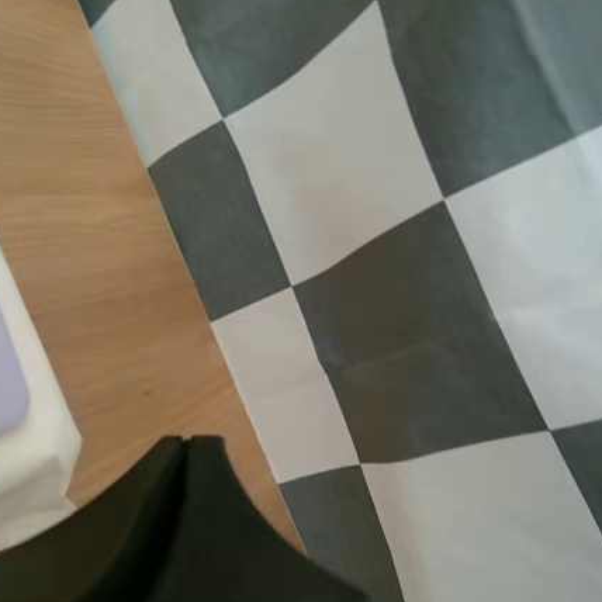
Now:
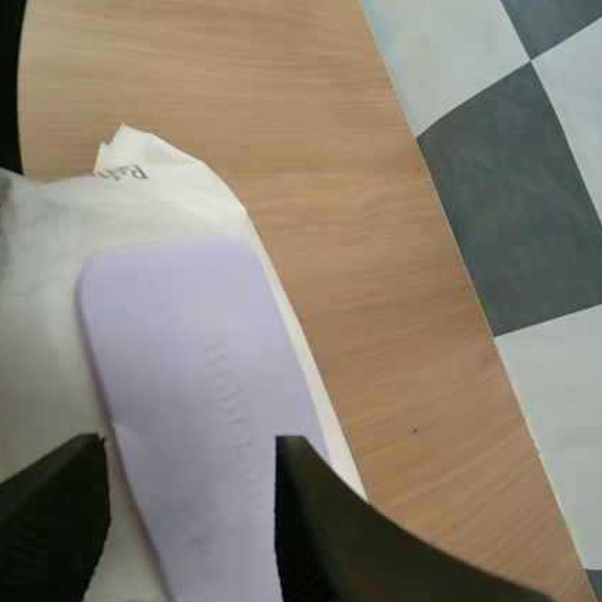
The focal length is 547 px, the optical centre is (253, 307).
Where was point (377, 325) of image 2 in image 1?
[115, 315]
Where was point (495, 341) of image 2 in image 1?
[211, 324]
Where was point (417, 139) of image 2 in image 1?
[147, 170]
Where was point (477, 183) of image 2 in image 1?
[193, 206]
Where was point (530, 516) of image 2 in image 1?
[238, 450]
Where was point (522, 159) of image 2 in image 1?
[221, 189]
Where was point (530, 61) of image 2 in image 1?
[223, 119]
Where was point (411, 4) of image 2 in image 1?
[139, 63]
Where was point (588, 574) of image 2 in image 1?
[280, 487]
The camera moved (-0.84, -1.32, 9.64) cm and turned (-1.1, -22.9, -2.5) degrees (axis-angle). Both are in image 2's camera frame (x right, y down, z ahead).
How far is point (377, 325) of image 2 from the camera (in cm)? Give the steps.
Same point in image 1: (115, 315)
Lens distortion: small
Without the rotation = (115, 315) rotated by (1.1, 22.9, 2.5) degrees = (337, 303)
Parallax in x = 337 − 377 = -40 px
Pixels from centre = 337 − 253 = 84 px
Depth = (focal length × move right − pixels from centre × move ahead) / parallax = (547 × (-0.84) − 84 × 9.64) / (-40) = (-459.48 − 809.76) / (-40) = -1269.24 / (-40) = 31.7 cm
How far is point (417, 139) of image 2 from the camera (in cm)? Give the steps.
Same point in image 1: (147, 170)
Lens distortion: small
Without the rotation = (147, 170) rotated by (1.1, 22.9, 2.5) degrees = (375, 158)
Parallax in x = 375 − 417 = -42 px
Pixels from centre = 375 − 253 = 122 px
Depth = (focal length × move right − pixels from centre × move ahead) / parallax = (547 × (-0.84) − 122 × 9.64) / (-42) = (-459.48 − 1176.08) / (-42) = -1635.56 / (-42) = 38.9 cm
